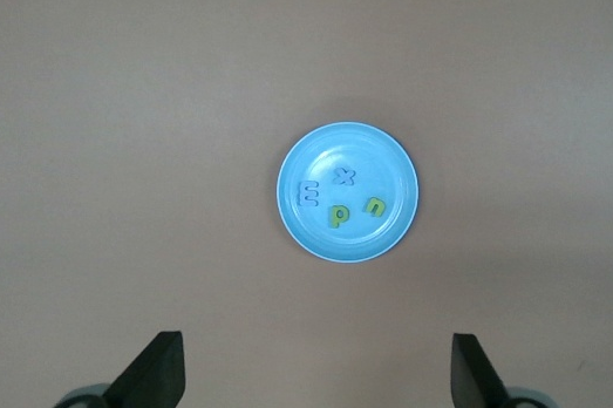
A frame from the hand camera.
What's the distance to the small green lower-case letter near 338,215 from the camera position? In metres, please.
0.664 m.
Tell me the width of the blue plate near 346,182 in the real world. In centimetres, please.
20.0 cm.
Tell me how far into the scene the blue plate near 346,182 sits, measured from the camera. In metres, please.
0.662 m.
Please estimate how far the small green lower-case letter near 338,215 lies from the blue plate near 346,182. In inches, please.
1.9 in.
